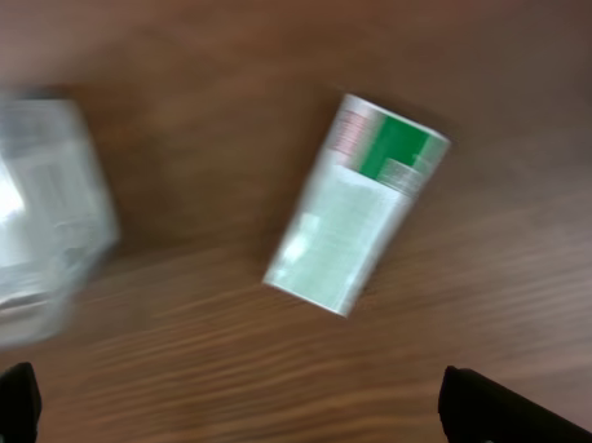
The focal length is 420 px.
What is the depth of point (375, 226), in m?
0.24
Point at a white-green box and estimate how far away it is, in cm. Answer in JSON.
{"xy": [380, 154], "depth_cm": 22.7}
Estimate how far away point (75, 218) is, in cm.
24.8
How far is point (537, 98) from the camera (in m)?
0.23
